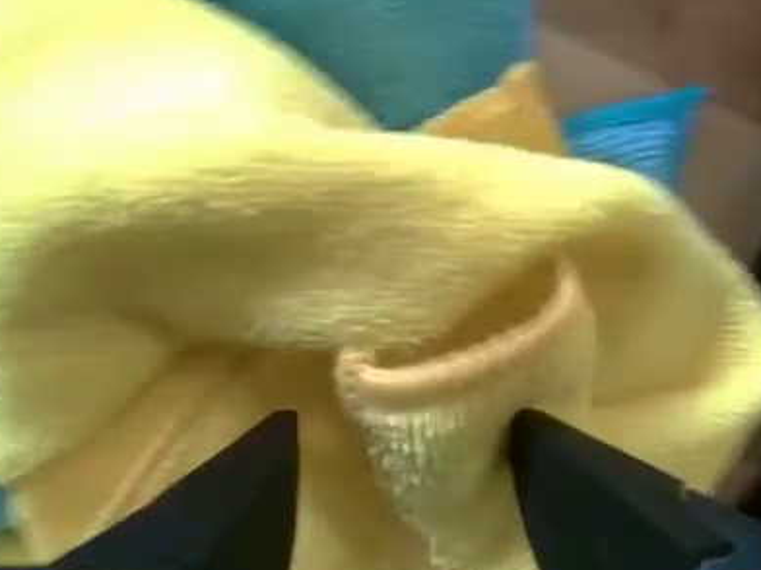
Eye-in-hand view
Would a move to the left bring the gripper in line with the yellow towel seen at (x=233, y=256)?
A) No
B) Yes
B
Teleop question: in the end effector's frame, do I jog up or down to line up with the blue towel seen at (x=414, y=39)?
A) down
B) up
B
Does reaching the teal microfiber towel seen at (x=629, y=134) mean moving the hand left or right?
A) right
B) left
A
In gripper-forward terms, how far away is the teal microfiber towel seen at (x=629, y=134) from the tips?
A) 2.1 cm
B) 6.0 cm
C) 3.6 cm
B
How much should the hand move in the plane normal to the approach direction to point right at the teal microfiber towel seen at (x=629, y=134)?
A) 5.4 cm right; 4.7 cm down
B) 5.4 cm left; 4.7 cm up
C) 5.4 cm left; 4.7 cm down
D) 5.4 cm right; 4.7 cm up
D
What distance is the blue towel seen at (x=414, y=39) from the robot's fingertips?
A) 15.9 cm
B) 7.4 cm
B
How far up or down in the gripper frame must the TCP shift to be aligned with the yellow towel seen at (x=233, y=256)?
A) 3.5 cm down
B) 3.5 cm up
B
